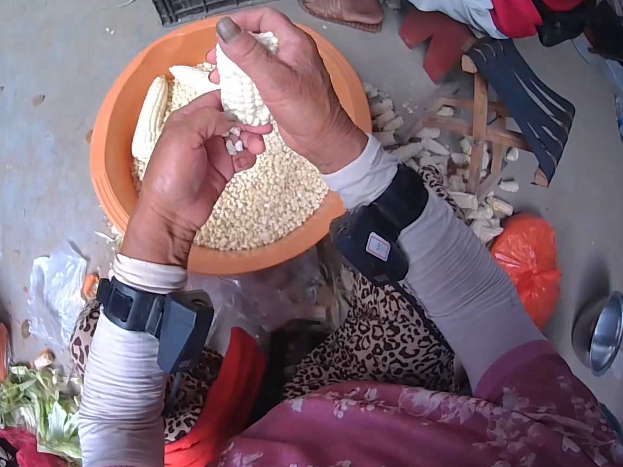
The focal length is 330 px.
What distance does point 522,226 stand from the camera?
0.748m

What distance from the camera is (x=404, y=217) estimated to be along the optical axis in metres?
0.262

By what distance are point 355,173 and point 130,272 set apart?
18.4cm

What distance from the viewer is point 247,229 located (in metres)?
0.621

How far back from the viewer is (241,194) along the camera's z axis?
64.9cm

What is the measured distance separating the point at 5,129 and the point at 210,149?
0.924 metres

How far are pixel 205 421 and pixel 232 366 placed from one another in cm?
9.9

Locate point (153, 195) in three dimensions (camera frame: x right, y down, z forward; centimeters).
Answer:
(-10.9, -2.6, 21.2)

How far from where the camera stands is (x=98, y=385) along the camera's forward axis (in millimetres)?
219

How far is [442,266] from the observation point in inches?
10.64

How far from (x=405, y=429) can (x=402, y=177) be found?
0.655ft

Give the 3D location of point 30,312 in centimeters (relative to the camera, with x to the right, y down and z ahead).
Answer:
(-67.7, 21.3, 59.0)

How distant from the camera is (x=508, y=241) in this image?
749 mm

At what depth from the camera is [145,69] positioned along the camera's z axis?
1.763 feet

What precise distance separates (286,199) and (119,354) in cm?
46.3

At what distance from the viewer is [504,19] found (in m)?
0.447

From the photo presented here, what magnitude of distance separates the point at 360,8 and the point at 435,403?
2.783ft

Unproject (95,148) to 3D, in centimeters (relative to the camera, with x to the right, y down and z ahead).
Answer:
(-38.6, -15.5, 49.6)
